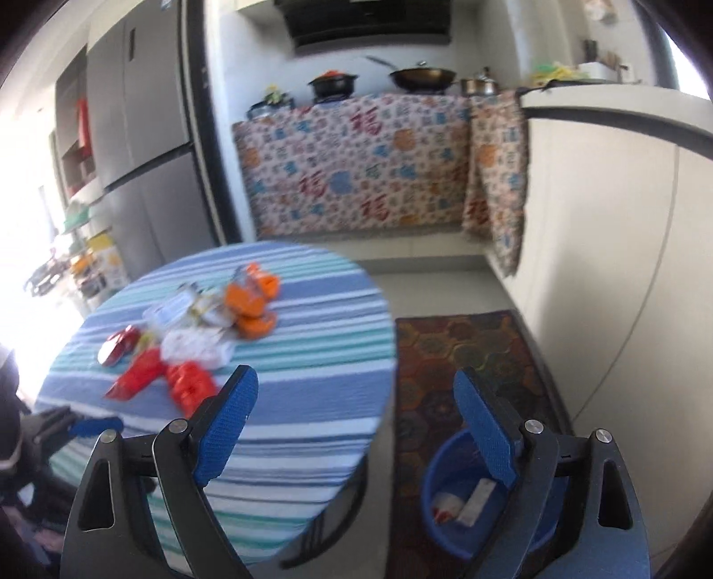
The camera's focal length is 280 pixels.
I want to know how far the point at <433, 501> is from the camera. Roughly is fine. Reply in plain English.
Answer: Looks like 0.46 metres.
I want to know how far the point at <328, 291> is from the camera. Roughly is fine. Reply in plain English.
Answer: Looks like 0.41 metres.
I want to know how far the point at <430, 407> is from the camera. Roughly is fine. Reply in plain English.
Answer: Looks like 0.70 metres.
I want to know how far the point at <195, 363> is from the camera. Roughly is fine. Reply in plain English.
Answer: Looks like 0.25 metres.
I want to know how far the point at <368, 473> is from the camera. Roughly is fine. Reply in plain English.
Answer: Looks like 0.56 metres.
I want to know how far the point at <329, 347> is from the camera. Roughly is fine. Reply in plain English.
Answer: Looks like 0.31 metres.
